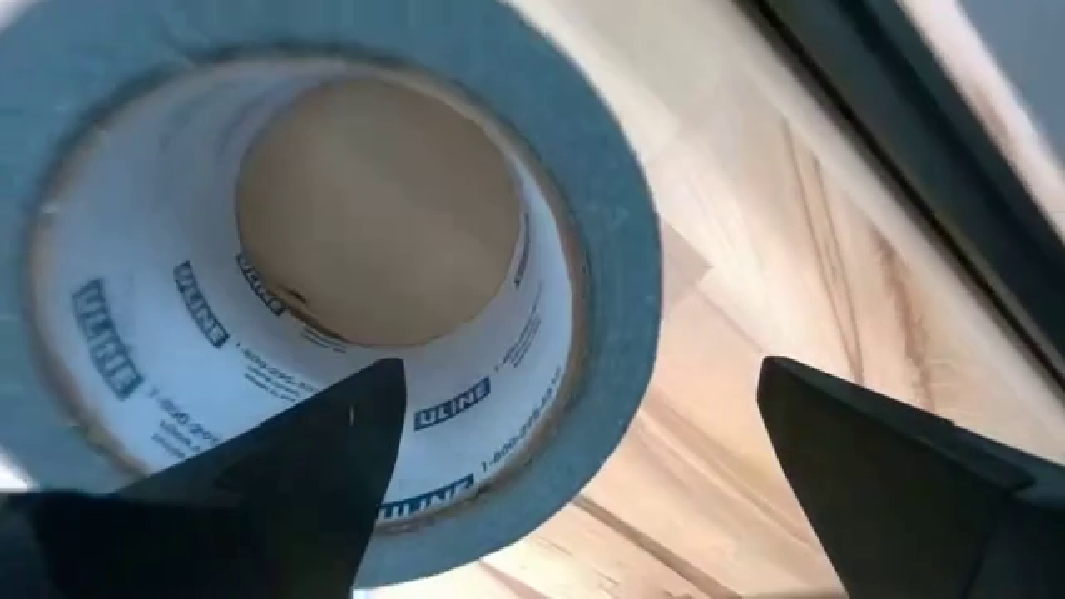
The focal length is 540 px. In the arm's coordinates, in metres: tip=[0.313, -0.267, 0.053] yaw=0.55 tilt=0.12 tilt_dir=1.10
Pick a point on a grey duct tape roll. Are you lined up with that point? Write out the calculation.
Grey duct tape roll: pixel (87, 50)
Going straight down, the gripper lands at: (581, 387)
Gap right in the picture ~ -0.069 m
Gap up in the picture ~ 0.059 m
Picture right, in the arm's axes = (cos(yaw), sin(yaw)) = (cos(0.55), sin(0.55)) = (0.853, 0.523)
Picture up, in the arm's axes = (-sin(yaw), cos(yaw)) = (-0.523, 0.853)
Move = gap right * picture right + gap up * picture up = -0.069 * (0.853, 0.523) + 0.059 * (-0.523, 0.853) = (-0.090, 0.014) m
Goal = tip + move = (0.313, -0.267) + (-0.090, 0.014) = (0.223, -0.253) m
Length of the move = sqrt((-0.090)**2 + 0.014**2) = 0.091 m
Lined up (within 0.02 m)? 0.091 >= 0.02, so no
